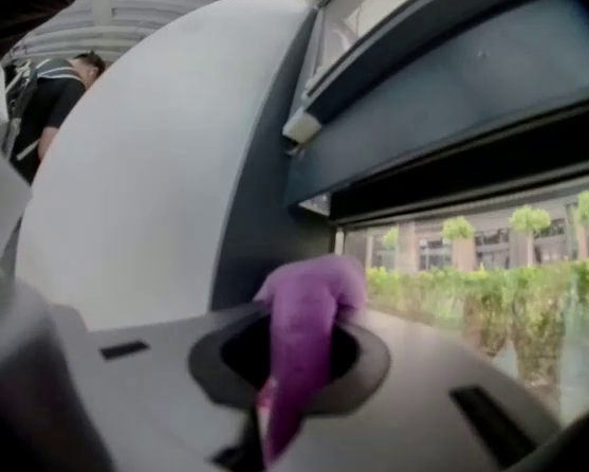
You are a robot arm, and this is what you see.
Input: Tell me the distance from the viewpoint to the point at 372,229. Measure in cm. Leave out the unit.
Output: 15.8
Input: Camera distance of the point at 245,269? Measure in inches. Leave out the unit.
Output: 4.8
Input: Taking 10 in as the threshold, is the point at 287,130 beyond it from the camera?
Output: no
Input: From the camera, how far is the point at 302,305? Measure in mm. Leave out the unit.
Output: 80
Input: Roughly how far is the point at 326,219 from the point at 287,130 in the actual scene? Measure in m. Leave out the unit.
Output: 0.100
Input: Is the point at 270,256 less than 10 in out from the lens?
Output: yes
